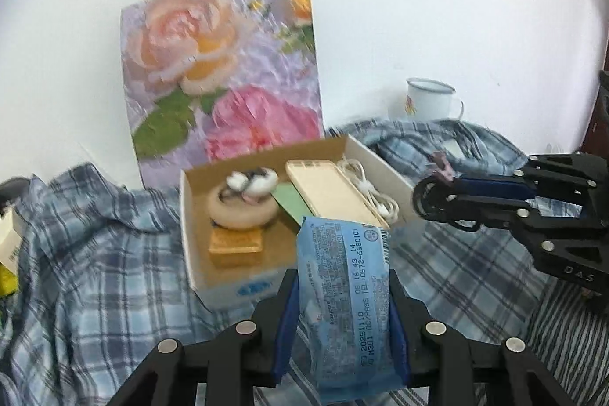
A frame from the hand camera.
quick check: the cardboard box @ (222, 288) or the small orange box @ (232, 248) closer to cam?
The cardboard box.
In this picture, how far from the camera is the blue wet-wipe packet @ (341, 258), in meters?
Roughly 0.102 meters.
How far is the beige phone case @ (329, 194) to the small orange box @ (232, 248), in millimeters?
Roughly 129 millimeters.
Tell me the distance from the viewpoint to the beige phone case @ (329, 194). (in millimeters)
Roughly 314 millimeters.
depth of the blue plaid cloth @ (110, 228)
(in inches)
Roughly 9.9 inches.
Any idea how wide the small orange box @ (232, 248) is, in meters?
Roughly 0.034 meters.
